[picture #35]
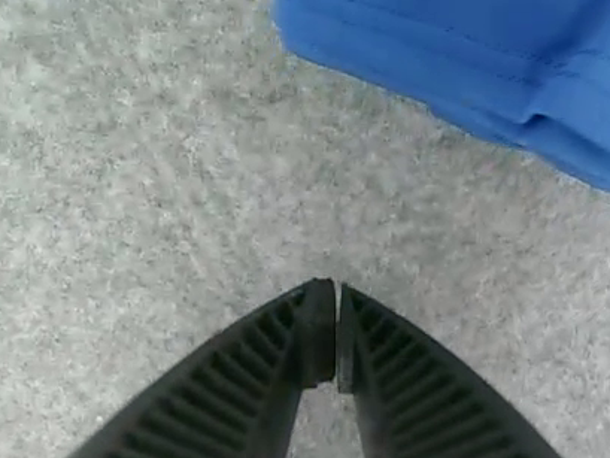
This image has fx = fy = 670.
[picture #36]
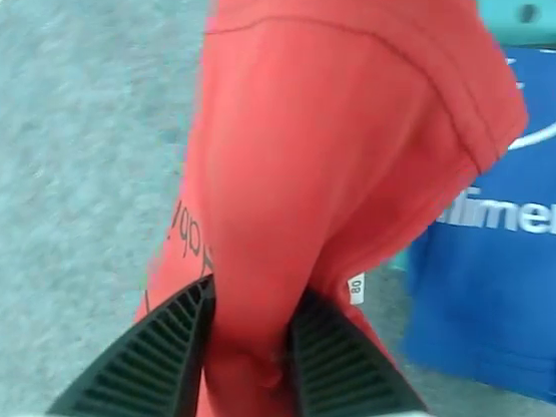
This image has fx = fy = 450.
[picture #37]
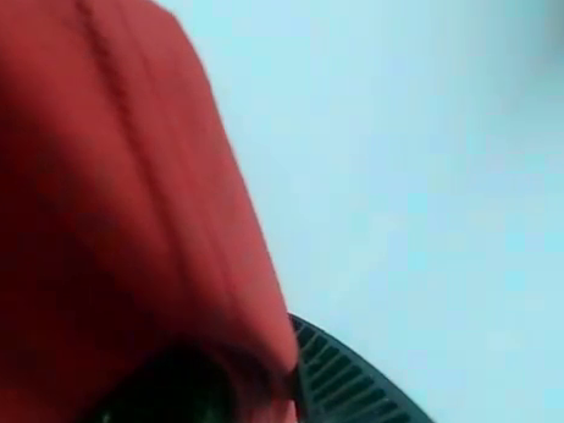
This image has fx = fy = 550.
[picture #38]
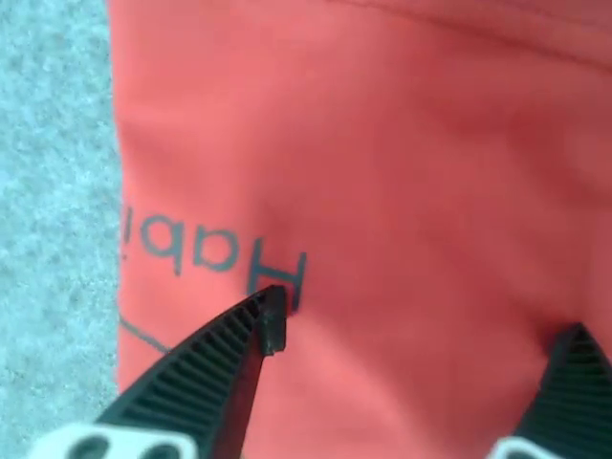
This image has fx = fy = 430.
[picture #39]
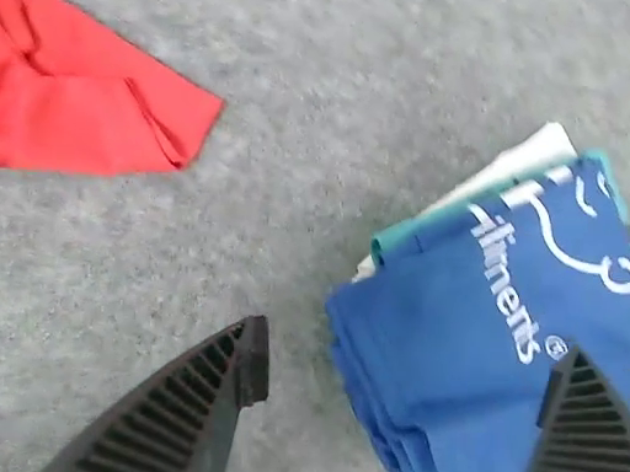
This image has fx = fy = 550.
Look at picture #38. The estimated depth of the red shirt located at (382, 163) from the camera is 114 mm.
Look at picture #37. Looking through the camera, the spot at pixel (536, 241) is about 615 mm away.
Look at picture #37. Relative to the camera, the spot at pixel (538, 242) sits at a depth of 613 mm.
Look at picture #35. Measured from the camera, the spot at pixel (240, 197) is 242 mm away.
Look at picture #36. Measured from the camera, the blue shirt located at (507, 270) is 209 mm away.
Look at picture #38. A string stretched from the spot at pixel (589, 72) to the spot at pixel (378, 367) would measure 91 mm.
